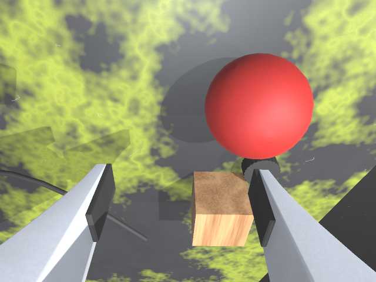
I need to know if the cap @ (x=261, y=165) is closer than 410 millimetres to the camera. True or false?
true

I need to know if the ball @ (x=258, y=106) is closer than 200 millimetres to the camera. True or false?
true

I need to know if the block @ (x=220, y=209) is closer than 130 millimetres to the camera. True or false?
false

